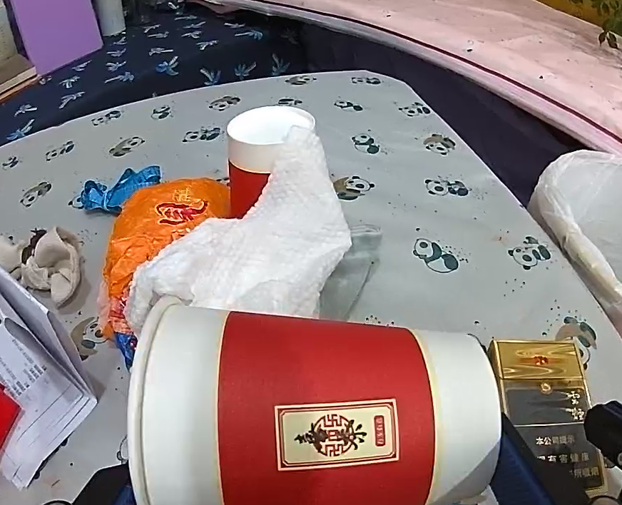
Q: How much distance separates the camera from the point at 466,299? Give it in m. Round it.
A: Its depth is about 0.26 m.
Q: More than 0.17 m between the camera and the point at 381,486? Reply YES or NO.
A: NO.
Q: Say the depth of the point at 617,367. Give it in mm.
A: Its depth is about 217 mm.
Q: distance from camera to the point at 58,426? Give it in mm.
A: The point at 58,426 sits about 201 mm away.
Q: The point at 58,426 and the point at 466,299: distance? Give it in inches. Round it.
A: Estimated: 10 in.
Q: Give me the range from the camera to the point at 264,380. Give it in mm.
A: It's roughly 91 mm from the lens.
